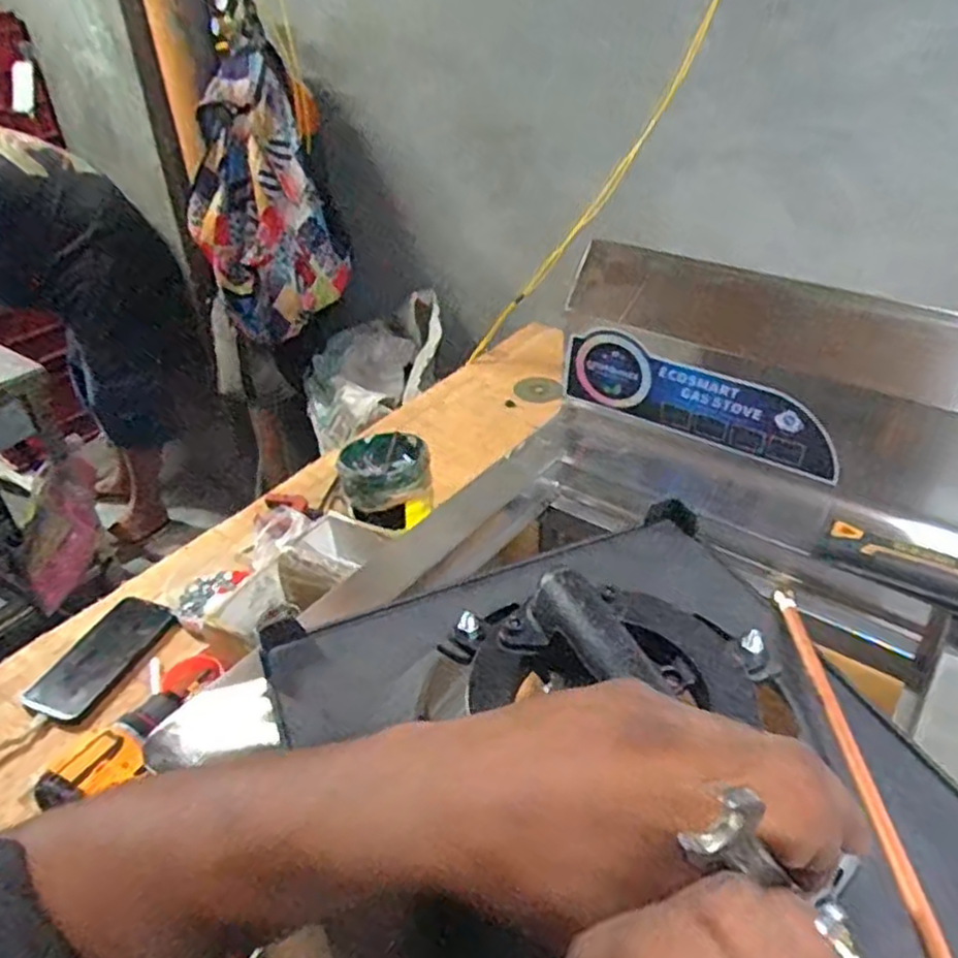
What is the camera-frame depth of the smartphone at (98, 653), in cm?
83.7
